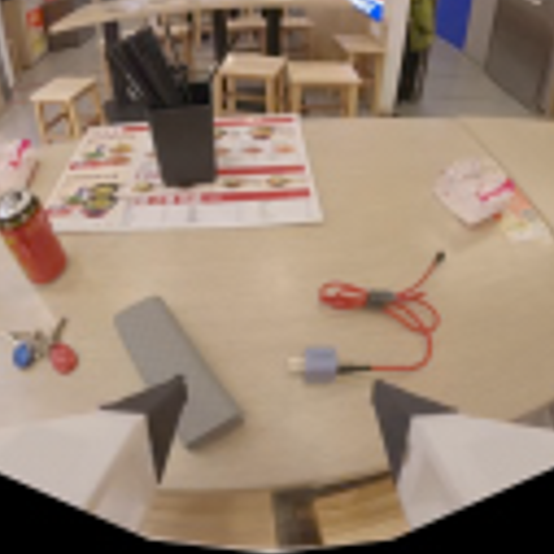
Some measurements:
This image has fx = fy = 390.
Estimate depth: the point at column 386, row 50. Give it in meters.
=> 1.861 m
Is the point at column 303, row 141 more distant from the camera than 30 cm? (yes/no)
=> yes
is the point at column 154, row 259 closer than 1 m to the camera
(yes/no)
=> yes
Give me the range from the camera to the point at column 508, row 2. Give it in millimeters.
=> 2274 mm
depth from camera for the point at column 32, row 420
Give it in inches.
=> 12.3 in
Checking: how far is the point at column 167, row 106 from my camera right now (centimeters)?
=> 48.6 cm
